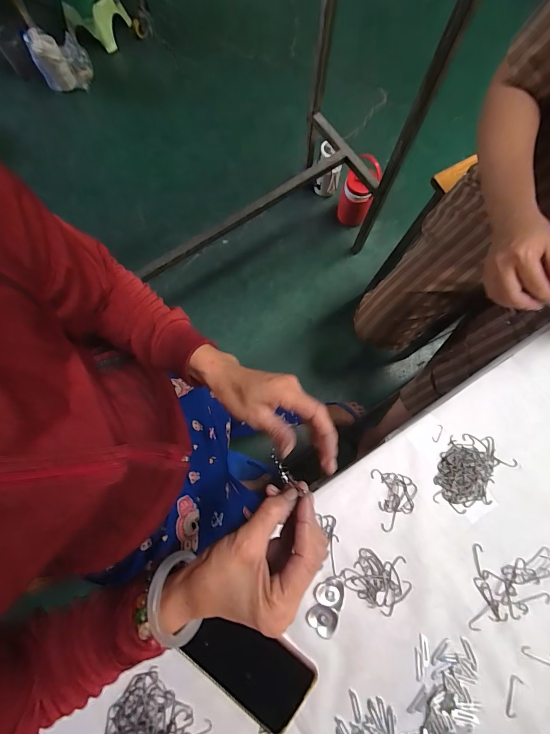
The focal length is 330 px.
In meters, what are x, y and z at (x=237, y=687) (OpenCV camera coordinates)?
(-0.042, 0.360, 0.376)

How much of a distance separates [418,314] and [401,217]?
88.1 centimetres

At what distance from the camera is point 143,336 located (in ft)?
1.20

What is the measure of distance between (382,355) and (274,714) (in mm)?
1081

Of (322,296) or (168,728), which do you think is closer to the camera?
(168,728)

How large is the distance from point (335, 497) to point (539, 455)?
0.28 m

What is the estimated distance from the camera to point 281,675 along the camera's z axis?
0.38 m

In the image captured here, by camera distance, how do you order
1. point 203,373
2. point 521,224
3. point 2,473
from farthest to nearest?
point 521,224 > point 203,373 > point 2,473

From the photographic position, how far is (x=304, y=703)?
0.37 metres

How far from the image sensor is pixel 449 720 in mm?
367

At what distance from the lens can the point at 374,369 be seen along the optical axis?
1.28m

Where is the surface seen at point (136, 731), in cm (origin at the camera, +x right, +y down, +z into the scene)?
(-15.0, 39.6, 36.6)

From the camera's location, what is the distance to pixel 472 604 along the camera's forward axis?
15.57 inches

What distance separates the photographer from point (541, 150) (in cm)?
46.8

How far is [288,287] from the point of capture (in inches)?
53.52

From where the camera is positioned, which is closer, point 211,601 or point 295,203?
point 211,601

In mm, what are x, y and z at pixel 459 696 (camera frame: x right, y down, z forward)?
(212, 377, 374)

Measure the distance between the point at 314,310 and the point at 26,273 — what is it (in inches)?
45.80

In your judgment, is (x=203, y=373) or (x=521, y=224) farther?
(x=521, y=224)

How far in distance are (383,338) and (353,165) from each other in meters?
0.67

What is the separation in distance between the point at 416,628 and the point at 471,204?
0.67 metres

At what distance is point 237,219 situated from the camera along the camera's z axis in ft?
3.33

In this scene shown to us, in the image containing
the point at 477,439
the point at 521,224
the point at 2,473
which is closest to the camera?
the point at 2,473
